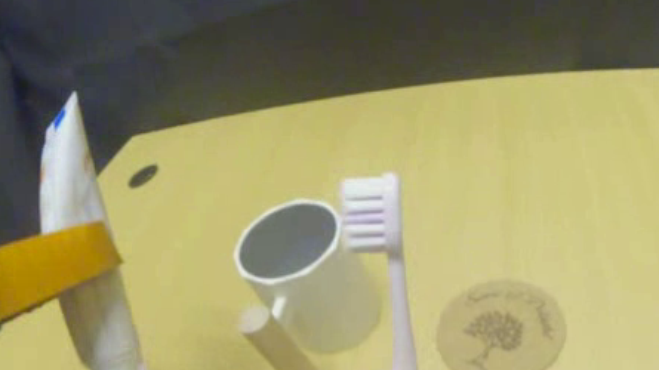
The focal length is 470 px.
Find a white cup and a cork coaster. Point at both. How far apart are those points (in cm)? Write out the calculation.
White cup: at (316, 311), depth ≈ 31.5 cm
Cork coaster: at (501, 323), depth ≈ 33.5 cm
Offset in the image plane ≈ 13.2 cm
Depth offset = 33.5 - 31.5 = 2.0 cm
Total distance = sqrt(offset in the image plane^2 + depth offset^2) = sqrt(13.2^2 + 2.0^2) = 13.4 cm
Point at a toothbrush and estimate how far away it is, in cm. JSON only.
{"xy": [369, 193], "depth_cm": 14.4}
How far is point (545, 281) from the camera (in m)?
0.355
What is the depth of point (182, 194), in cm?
58.4
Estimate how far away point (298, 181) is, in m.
0.542
